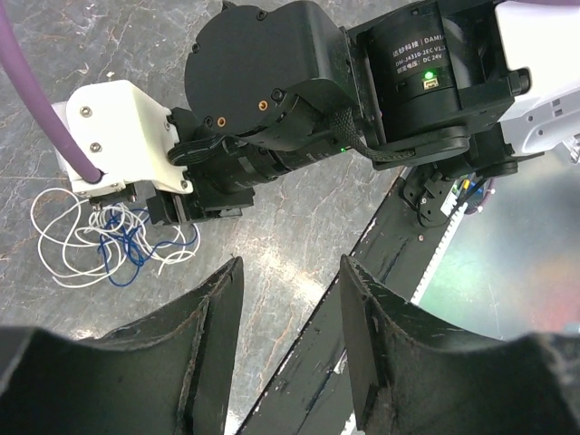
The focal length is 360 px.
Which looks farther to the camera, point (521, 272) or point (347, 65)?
point (521, 272)

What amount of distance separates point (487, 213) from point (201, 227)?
0.460m

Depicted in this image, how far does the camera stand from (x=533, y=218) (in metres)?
0.627

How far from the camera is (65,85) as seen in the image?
14.25 inches

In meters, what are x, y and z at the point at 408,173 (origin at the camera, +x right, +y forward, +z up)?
(0.167, 0.528, 0.067)

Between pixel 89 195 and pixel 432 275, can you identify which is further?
pixel 432 275

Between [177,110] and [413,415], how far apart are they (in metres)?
0.231

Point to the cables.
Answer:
[110,237]

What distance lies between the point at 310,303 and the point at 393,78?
0.313 meters

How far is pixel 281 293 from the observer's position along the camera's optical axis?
16.87 inches

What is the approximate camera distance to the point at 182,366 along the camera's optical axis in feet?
0.222

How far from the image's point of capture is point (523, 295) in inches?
23.31

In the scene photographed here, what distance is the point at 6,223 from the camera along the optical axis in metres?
0.329

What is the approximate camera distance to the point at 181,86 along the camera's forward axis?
0.410 metres

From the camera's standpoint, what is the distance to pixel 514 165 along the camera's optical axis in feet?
1.414

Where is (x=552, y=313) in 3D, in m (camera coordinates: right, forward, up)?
(0.450, 0.616, -0.166)

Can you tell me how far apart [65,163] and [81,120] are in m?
0.023
